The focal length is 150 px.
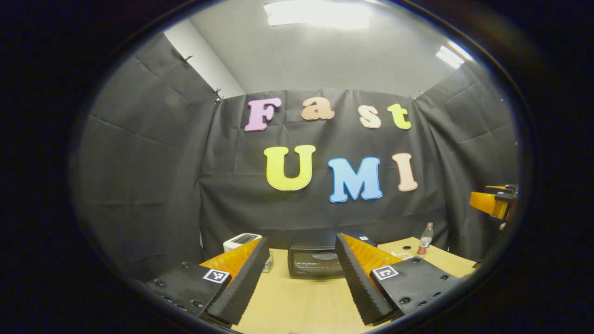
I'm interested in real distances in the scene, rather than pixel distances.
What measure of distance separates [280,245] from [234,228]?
0.347 m

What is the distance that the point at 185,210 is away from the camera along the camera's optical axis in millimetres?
761

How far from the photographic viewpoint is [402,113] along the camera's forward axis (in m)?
1.062

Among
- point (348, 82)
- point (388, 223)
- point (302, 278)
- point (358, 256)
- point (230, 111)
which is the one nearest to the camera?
point (358, 256)

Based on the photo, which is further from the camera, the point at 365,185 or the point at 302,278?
the point at 365,185

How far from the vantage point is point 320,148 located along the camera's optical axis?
102.2 cm

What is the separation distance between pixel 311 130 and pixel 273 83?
1965 millimetres

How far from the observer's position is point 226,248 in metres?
0.540

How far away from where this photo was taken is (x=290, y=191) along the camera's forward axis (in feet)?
3.138

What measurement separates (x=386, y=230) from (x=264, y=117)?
4.425 ft

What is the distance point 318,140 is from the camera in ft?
3.404

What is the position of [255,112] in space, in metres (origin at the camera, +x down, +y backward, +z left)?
(-0.567, -1.153, 0.358)

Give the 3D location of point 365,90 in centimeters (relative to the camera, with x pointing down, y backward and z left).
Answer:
(-95.7, -123.3, -71.9)

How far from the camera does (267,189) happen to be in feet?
3.166

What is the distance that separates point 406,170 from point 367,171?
0.345 meters

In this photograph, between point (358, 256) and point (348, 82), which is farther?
point (348, 82)

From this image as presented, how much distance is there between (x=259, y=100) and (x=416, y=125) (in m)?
1.515

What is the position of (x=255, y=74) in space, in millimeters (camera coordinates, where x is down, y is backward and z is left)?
(-1937, -2070, 746)

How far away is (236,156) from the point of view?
3.406 feet

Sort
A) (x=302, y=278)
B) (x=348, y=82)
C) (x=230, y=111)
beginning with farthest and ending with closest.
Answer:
(x=348, y=82) > (x=230, y=111) > (x=302, y=278)

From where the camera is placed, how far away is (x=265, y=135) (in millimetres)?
1076

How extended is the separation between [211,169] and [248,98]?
2.689 feet

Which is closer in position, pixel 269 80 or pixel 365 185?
pixel 365 185
